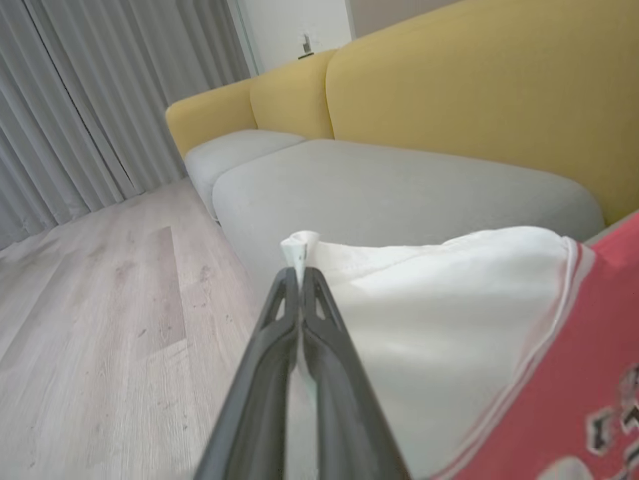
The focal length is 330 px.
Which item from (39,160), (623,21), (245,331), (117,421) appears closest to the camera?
(623,21)

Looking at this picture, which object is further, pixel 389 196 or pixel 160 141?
pixel 160 141

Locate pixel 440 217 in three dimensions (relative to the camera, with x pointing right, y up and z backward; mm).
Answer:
(198, 36, -550)

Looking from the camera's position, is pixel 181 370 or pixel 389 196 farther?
pixel 181 370

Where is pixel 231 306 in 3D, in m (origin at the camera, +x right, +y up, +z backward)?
(-0.300, -0.225, -1.083)

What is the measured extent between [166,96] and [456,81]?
2.865 m

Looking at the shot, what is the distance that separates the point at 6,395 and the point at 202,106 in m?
2.026

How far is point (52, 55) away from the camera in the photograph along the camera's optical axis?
8.044ft

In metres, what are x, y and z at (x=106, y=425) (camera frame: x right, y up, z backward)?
(-0.535, -0.466, -0.749)

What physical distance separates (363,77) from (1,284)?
2366 millimetres

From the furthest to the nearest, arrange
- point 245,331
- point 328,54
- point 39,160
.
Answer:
point 39,160 → point 328,54 → point 245,331

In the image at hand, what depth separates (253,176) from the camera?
1087 mm

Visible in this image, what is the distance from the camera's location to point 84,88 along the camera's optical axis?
261.2 centimetres

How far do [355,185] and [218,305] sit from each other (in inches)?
26.01

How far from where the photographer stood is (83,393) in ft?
2.839

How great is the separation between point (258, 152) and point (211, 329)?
81.8 cm

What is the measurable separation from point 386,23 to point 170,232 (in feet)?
4.966

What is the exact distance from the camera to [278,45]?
92.11 inches

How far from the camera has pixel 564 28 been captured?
1.911ft

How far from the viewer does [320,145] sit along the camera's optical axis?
1.252 metres

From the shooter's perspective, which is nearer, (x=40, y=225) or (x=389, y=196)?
(x=389, y=196)

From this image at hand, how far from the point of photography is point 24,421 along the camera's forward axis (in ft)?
2.669

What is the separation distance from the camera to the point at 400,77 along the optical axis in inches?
38.85
